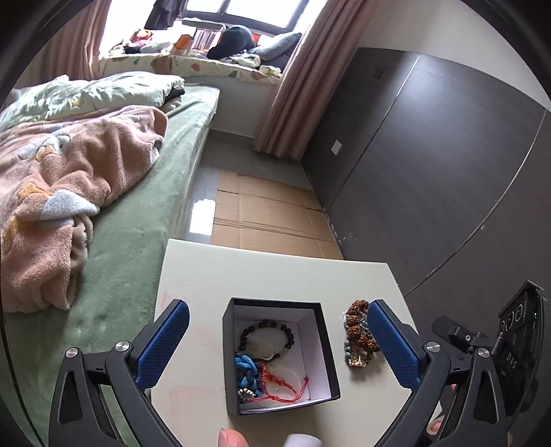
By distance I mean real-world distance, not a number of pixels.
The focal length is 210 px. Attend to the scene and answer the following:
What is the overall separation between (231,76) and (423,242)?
5.152ft

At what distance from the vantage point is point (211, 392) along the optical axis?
17.2cm

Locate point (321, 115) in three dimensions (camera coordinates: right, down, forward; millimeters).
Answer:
(348, -975, 1443)

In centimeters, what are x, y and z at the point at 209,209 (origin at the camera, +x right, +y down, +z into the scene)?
(-33.7, -14.8, 101.2)

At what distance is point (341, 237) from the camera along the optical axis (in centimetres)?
116.8

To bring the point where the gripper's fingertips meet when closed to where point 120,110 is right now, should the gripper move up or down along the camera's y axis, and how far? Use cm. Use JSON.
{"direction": "up", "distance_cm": 40.6}

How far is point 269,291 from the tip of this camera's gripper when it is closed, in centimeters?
16.7

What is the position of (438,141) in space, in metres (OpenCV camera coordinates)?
(0.644, -0.392, 0.594)

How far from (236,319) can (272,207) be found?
1.00 m

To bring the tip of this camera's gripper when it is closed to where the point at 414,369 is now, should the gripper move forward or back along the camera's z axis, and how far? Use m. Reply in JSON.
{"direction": "back", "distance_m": 0.072}

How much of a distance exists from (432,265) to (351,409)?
0.64m

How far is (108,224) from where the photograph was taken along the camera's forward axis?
24.9 cm

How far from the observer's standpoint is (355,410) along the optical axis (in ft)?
0.66

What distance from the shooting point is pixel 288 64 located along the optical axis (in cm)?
109.0

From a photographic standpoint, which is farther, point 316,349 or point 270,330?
point 270,330

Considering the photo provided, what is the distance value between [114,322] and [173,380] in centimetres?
9.3

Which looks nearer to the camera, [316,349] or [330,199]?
[316,349]

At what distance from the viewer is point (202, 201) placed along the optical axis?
1029mm

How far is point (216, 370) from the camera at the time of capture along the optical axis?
0.19 m

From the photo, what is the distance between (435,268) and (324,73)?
143.3 cm

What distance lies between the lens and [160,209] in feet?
1.05

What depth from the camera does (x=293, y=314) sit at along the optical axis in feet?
0.80

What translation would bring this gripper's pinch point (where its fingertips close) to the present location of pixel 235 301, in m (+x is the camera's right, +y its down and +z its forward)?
(-0.042, 0.028, 0.075)

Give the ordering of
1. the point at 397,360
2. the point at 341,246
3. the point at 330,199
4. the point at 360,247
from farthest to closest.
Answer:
1. the point at 330,199
2. the point at 341,246
3. the point at 360,247
4. the point at 397,360

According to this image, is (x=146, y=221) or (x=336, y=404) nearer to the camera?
(x=336, y=404)

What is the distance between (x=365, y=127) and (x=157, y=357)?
1311 mm

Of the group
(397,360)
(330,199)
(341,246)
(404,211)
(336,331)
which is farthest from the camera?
(330,199)
